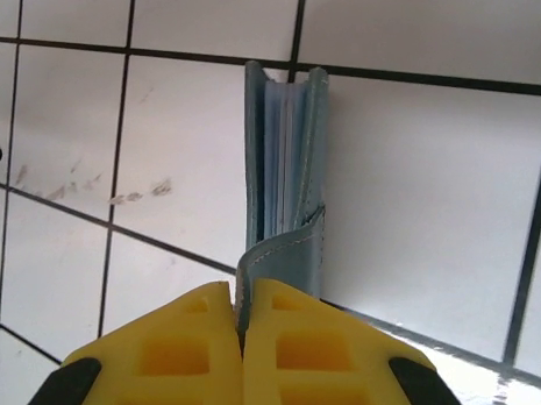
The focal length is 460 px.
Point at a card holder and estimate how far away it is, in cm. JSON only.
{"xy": [285, 114], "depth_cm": 19.1}
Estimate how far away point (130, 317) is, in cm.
25.8
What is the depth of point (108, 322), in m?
0.27
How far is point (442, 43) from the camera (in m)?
0.17
